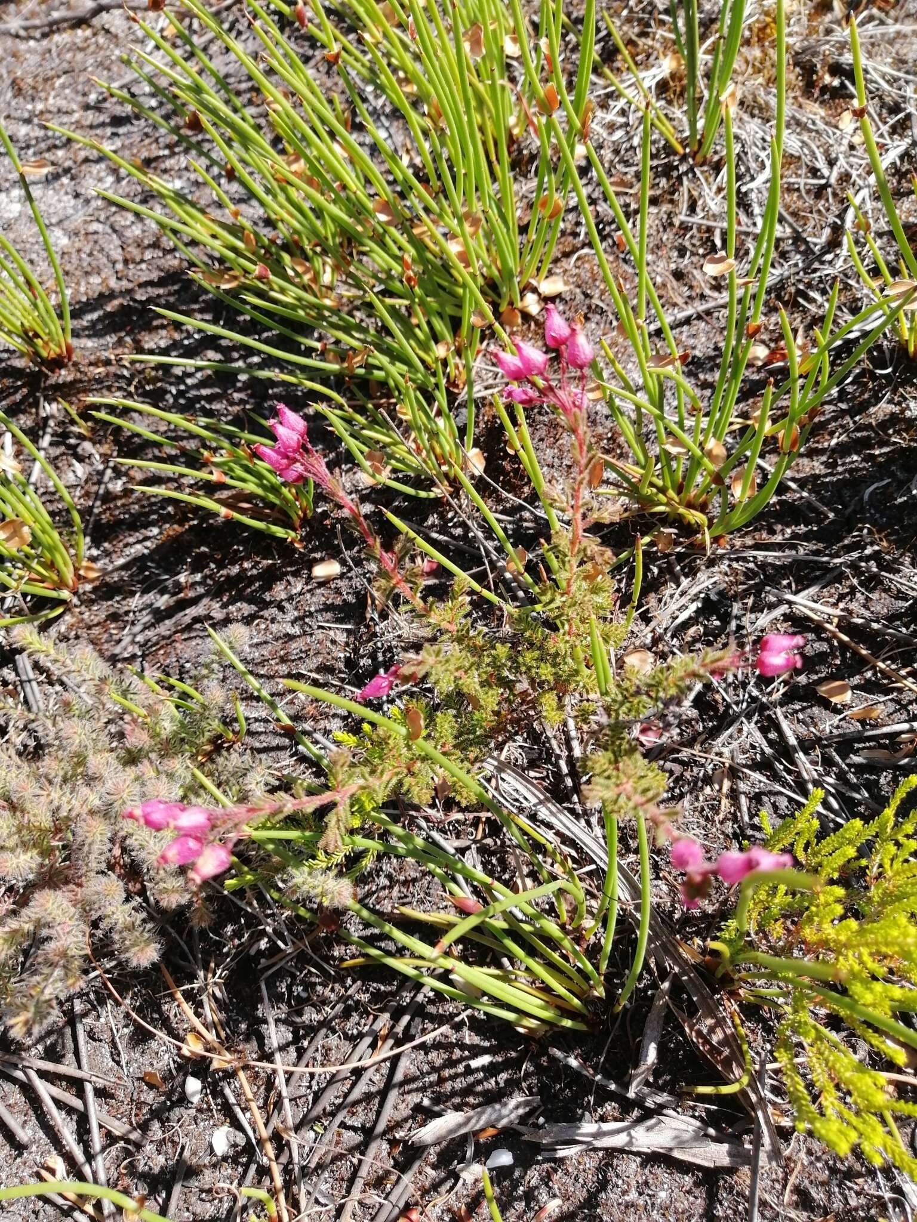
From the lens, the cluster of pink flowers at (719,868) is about 249 mm away.
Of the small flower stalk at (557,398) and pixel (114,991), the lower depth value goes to the small flower stalk at (557,398).
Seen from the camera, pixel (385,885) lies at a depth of 419 mm.
